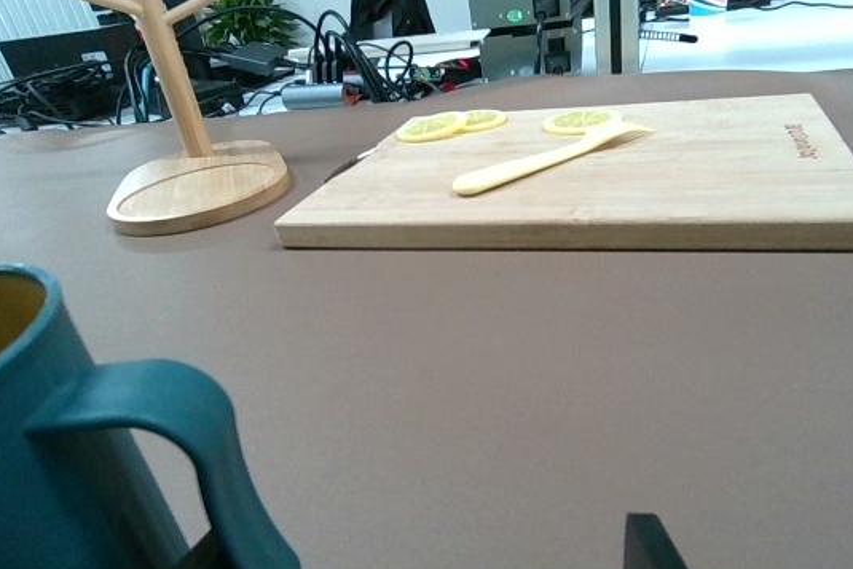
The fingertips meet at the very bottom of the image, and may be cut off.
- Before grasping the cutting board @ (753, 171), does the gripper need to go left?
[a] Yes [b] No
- [b]
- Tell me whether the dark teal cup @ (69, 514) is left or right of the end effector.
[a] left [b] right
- [a]
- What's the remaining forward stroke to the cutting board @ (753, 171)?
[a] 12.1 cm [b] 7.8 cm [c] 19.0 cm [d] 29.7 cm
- [c]
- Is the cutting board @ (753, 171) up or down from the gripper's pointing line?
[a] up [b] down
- [a]
